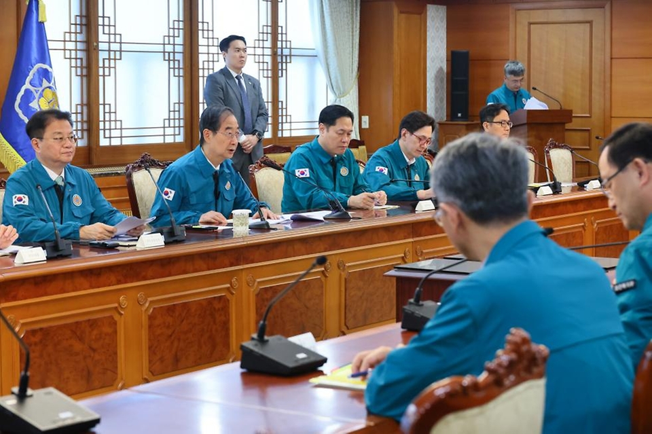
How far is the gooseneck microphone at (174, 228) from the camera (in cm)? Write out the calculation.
Edges: (148, 167), (177, 242)
Actual span across the view ≈ 31.1 cm
Span in the image = √((177 - 148)² + (242 - 167)²) = 80 px
Focal length ≈ 1010 px
Depth = focal length × actual span / span in the image = 1010 × 31.1 / 80 = 392.6 cm
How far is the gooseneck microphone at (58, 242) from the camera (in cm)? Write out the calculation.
Edges: (39, 185), (47, 258)
Actual span across the view ≈ 25.5 cm
Span in the image = √((47 - 39)² + (258 - 185)²) = 73 px
Depth = focal length × actual span / span in the image = 1010 × 25.5 / 73 = 352.8 cm
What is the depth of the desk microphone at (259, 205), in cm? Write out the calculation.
Edges: (240, 175), (240, 230)
Actual span across the view ≈ 23.4 cm
Span in the image = 230 - 175 = 55 px
Depth = focal length × actual span / span in the image = 1010 × 23.4 / 55 = 429.7 cm
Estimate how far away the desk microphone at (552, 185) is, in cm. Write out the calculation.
Edges: (535, 160), (536, 193)
Actual span across the view ≈ 19.1 cm
Span in the image = √((536 - 535)² + (193 - 160)²) = 33 px
Depth = focal length × actual span / span in the image = 1010 × 19.1 / 33 = 584.6 cm
